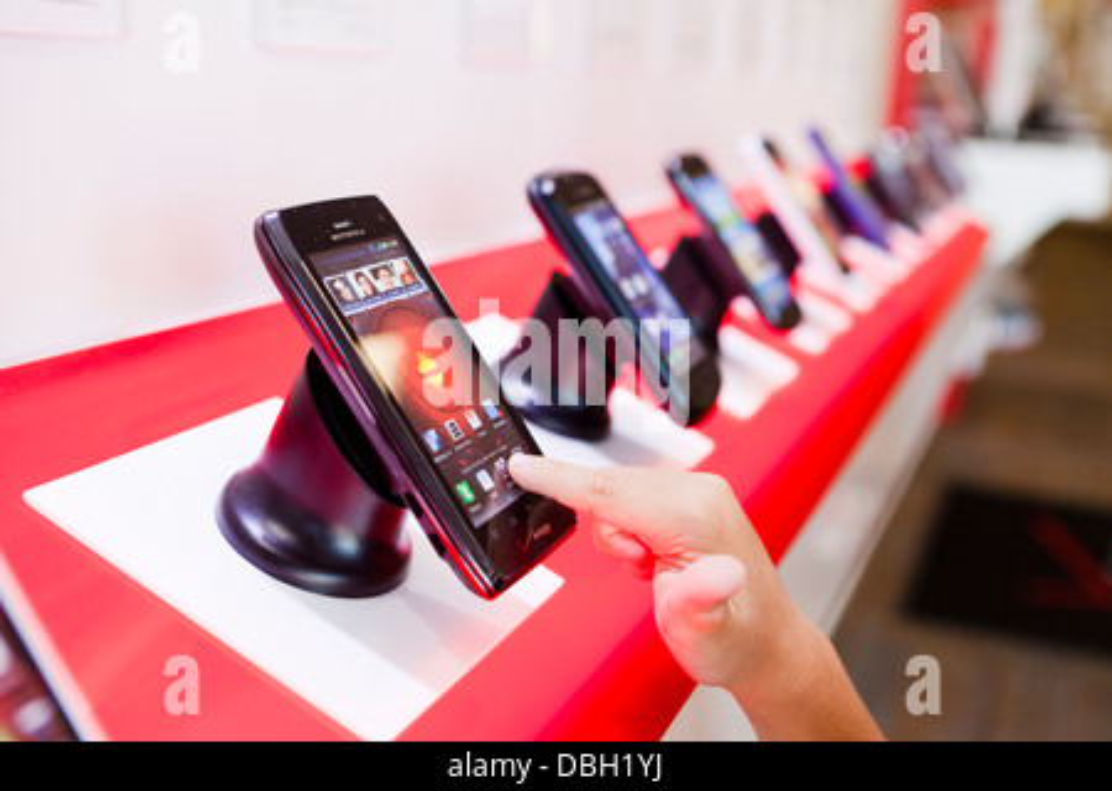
the smartphone @ (413, 386) overall length: 122 mm.
gripper opening for the black display stand @ (317, 500): 69 mm.
the black display stand @ (317, 500) to the smartphone @ (413, 386) dist: 43 mm.
the smartphone @ (413, 386) range from camera: 476 mm.
distance from camera to the black display stand @ (317, 500): 475 mm.
